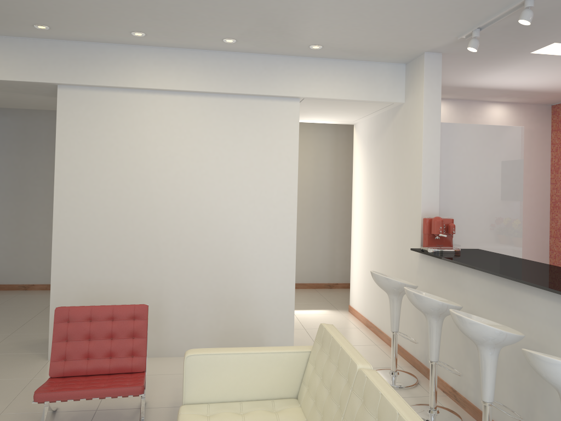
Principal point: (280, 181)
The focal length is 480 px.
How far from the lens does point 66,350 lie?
12.0 ft

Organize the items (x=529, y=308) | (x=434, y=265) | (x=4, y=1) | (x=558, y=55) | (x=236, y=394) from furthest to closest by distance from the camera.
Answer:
(x=558, y=55), (x=434, y=265), (x=4, y=1), (x=529, y=308), (x=236, y=394)

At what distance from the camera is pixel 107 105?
16.3 ft

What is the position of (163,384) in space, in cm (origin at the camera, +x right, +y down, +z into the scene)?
(-104, 181, 432)

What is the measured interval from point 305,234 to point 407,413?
693 cm

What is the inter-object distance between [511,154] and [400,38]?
6.13ft

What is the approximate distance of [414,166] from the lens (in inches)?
199

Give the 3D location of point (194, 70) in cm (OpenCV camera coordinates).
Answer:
(-89, -115, 502)

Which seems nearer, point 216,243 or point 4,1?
point 4,1

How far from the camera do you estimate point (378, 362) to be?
5.04 m

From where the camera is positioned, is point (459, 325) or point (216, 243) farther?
point (216, 243)

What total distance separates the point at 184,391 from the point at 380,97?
3.65 meters

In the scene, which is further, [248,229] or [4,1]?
[248,229]

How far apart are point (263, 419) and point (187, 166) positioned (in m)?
2.90

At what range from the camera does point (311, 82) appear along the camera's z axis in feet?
17.1

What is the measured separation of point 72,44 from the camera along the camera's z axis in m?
4.84

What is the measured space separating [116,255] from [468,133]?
12.8 ft

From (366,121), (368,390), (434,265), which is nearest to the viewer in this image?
(368,390)

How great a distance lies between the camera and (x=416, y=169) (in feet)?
16.5

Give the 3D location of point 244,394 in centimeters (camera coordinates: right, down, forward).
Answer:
(-23, 132, 301)

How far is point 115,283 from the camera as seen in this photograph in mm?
4952

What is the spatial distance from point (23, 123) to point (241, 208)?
499 centimetres

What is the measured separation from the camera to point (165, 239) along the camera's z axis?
504 centimetres
